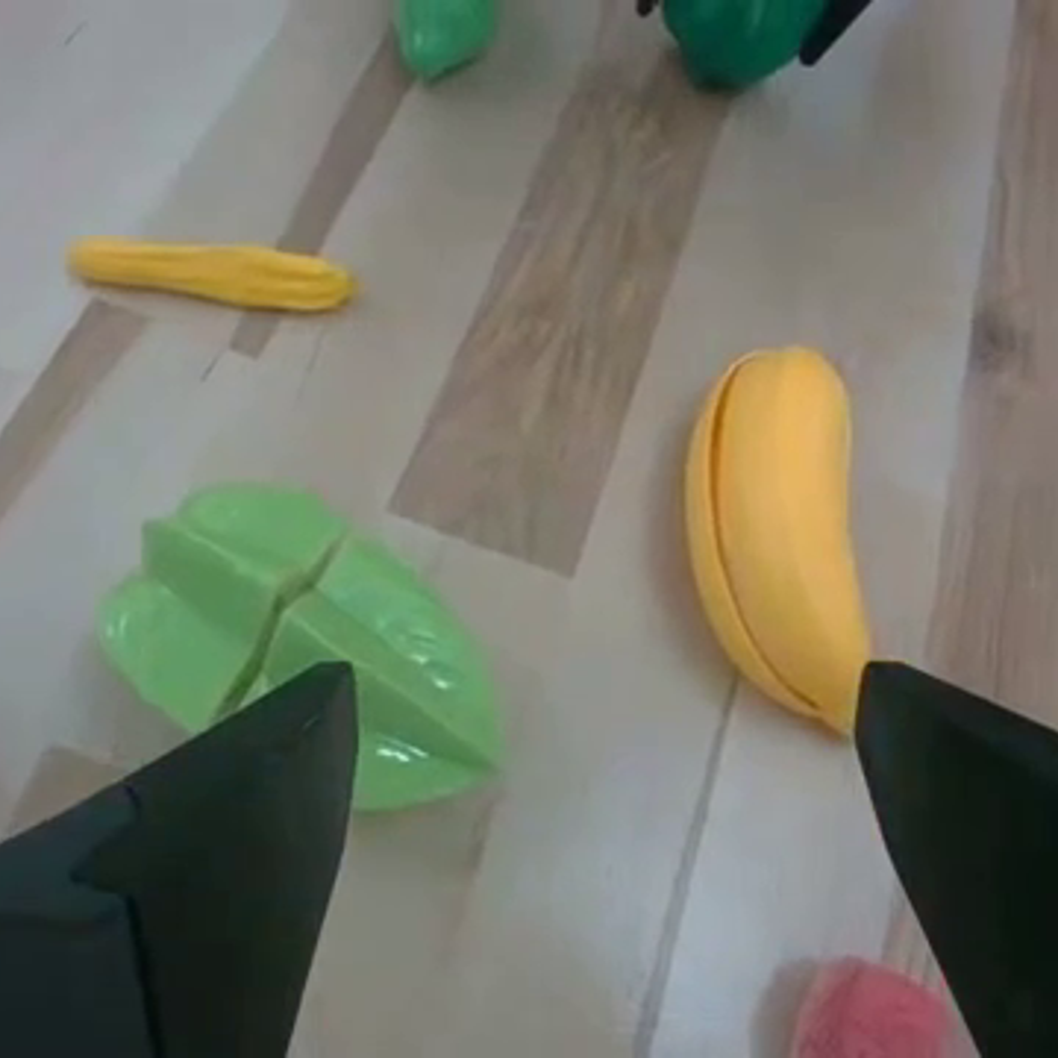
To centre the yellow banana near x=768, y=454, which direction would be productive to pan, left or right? Right
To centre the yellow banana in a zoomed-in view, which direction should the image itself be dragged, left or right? Left
